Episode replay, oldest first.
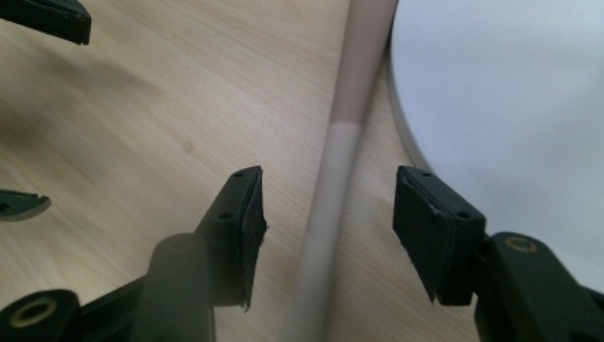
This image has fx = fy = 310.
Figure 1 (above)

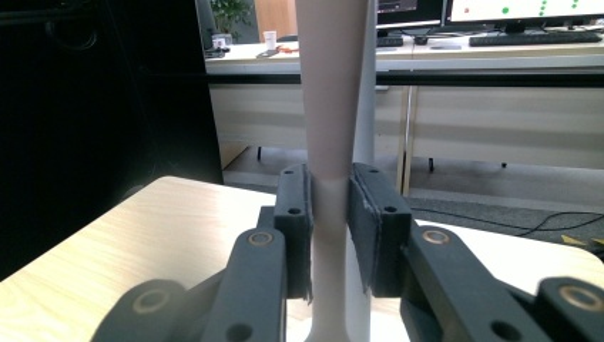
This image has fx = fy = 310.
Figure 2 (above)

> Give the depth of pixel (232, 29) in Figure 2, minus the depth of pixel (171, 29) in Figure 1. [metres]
2.649 m
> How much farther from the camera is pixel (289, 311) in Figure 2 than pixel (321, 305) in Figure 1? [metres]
0.261 m
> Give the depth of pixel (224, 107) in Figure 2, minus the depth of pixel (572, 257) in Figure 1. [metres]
1.772 m
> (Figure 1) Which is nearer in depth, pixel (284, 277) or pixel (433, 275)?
Pixel (433, 275)
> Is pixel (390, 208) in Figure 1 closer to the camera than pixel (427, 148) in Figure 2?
Yes
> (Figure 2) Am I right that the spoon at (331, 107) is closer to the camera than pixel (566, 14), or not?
Yes
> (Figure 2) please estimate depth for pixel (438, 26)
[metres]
1.633 m
